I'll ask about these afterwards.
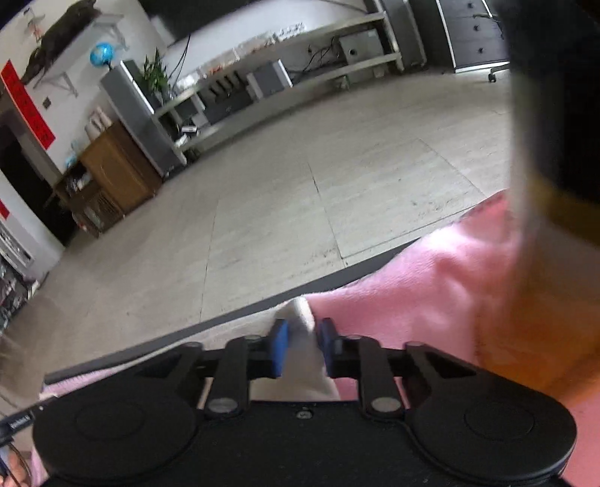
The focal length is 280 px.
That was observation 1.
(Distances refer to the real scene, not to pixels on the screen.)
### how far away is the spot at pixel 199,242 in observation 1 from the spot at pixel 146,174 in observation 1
3.6ft.

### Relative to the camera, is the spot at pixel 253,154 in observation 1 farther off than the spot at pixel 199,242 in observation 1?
Yes.

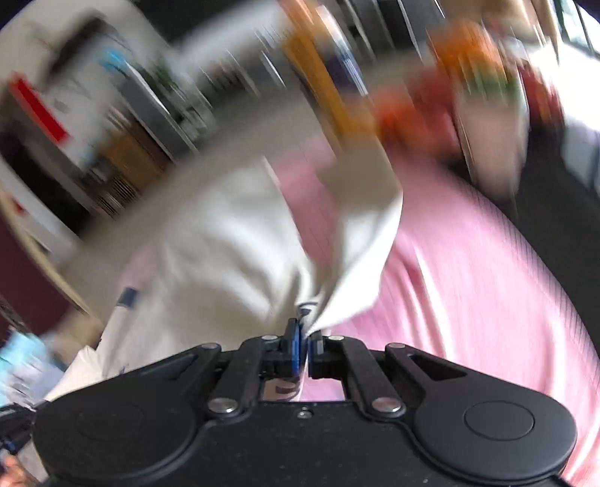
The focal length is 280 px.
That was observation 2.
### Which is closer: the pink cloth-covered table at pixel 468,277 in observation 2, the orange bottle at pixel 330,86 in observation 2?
The pink cloth-covered table.

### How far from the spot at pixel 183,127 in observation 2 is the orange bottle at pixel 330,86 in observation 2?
6.9ft.

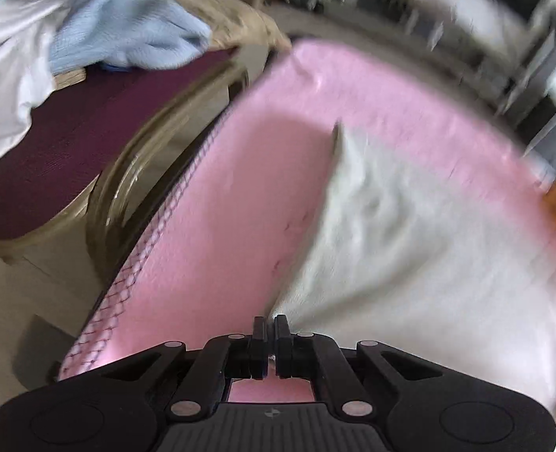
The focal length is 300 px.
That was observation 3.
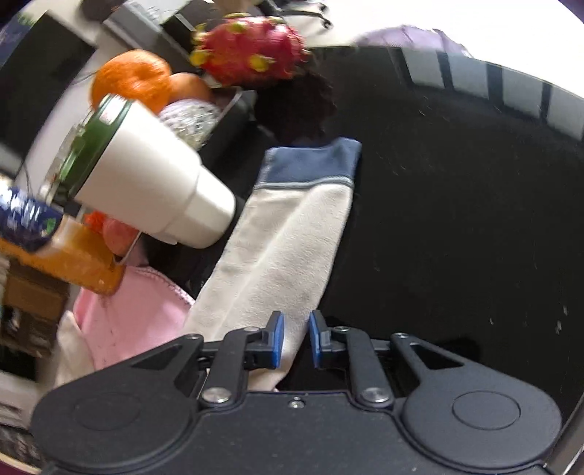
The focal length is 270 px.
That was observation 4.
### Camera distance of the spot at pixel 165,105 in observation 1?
4.8ft.

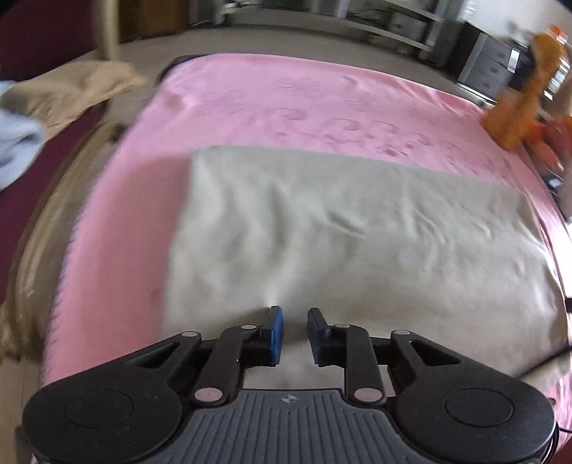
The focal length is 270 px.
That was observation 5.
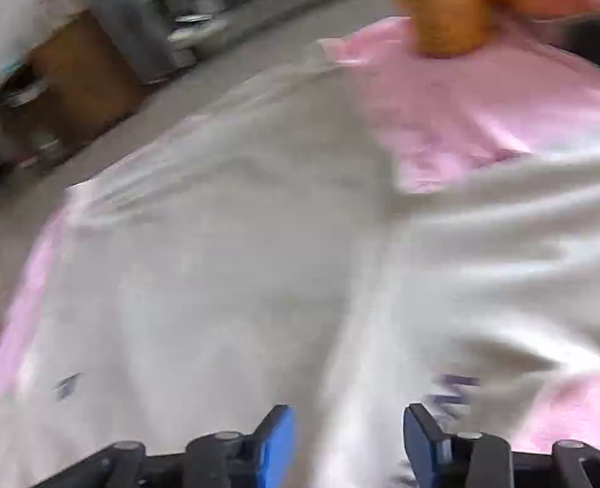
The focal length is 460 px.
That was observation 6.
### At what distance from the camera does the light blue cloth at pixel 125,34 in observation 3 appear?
0.5ft.

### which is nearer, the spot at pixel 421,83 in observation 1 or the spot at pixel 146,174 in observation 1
The spot at pixel 421,83 in observation 1.

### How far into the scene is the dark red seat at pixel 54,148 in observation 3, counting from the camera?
0.5ft.

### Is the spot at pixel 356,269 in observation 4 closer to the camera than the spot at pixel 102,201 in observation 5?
Yes.

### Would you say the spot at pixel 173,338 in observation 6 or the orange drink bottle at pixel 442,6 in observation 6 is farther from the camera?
The orange drink bottle at pixel 442,6 in observation 6.

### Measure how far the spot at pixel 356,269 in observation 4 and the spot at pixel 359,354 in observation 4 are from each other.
0.3ft.

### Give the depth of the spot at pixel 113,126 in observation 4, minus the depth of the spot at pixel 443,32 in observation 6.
-0.9ft.

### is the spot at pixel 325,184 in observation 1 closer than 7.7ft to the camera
Yes.

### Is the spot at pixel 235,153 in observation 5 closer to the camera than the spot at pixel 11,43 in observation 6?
Yes.

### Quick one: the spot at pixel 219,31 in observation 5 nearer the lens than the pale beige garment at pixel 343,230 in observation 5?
No.

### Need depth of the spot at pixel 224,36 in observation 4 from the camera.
0.7ft.

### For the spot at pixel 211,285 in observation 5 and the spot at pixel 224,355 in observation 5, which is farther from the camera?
The spot at pixel 211,285 in observation 5.

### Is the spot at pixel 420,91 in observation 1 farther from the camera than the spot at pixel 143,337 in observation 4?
Yes.

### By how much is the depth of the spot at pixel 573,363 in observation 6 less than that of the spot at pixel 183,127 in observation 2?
5.8ft.

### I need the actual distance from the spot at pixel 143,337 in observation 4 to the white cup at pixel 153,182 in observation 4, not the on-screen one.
0.6ft.

